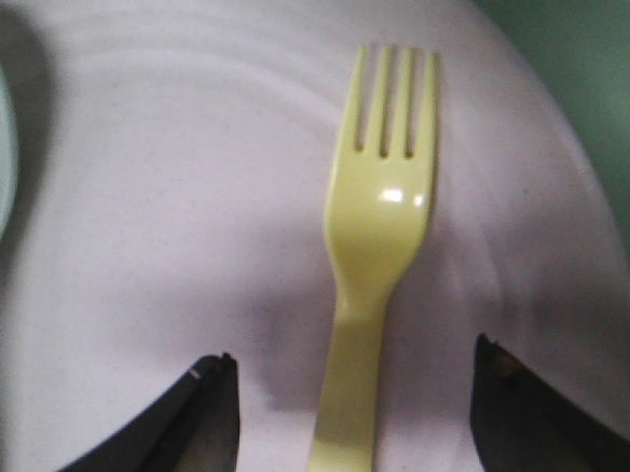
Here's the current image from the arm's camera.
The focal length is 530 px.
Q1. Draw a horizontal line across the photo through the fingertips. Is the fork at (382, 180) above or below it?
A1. Above.

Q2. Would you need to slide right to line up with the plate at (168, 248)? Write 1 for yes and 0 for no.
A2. 0

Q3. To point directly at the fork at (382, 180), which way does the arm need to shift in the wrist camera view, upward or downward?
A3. Up.

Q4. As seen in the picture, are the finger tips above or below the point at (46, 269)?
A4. Below.

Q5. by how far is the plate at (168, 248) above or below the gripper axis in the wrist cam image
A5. 2.0 cm up.

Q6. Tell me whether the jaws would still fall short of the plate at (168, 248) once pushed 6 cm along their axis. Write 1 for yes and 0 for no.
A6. 0

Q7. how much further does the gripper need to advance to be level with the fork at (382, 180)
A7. 3.0 cm.

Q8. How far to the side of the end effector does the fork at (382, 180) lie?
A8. 0.7 cm right.

